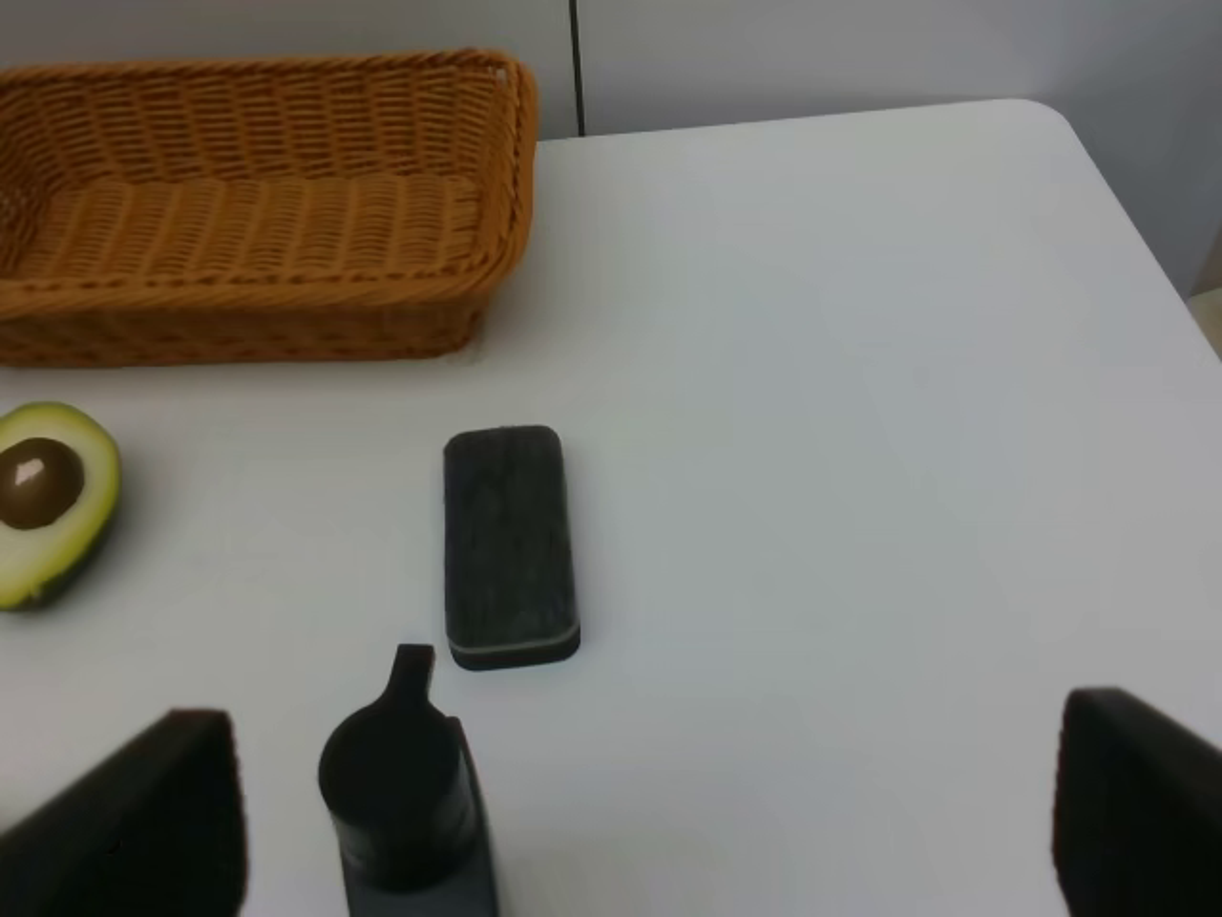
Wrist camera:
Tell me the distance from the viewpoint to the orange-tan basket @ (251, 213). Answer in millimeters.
622

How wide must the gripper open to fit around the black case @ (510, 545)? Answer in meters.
0.05

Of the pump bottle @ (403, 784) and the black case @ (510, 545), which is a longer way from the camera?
black case

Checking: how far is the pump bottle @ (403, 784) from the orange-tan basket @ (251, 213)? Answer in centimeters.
45

